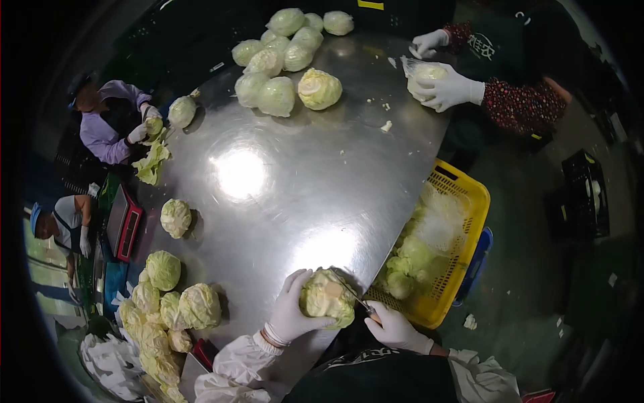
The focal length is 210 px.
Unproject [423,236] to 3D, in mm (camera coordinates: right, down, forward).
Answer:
(304, 114, 739)

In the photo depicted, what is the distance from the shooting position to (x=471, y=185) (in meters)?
0.76

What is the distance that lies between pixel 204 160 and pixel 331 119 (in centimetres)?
50.4

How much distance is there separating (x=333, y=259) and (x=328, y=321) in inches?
6.71

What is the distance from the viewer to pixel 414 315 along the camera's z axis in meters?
0.72

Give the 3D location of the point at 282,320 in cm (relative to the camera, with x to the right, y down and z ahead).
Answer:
(-10.9, 20.5, 31.8)

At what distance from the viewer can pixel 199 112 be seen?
2.514ft

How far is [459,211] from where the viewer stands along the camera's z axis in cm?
89.1

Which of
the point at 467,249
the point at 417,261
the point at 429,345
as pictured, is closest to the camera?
the point at 429,345

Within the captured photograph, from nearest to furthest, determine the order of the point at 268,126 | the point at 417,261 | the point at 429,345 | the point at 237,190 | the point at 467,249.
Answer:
the point at 429,345 < the point at 237,190 < the point at 268,126 < the point at 467,249 < the point at 417,261

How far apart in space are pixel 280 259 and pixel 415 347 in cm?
37.8

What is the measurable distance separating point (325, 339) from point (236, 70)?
1269 millimetres

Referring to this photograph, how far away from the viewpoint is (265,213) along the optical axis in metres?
0.53

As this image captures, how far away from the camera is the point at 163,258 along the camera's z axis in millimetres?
492

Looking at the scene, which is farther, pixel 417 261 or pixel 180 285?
pixel 417 261

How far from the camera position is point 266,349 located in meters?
0.28

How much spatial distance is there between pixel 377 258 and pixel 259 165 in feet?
1.41

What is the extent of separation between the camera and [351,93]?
619mm

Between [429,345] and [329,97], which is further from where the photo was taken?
[329,97]

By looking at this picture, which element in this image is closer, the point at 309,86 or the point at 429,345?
the point at 429,345

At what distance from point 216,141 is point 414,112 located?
716 mm

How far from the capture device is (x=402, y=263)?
2.751 ft

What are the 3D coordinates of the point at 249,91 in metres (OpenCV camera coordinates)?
(-0.317, -0.389, 0.568)
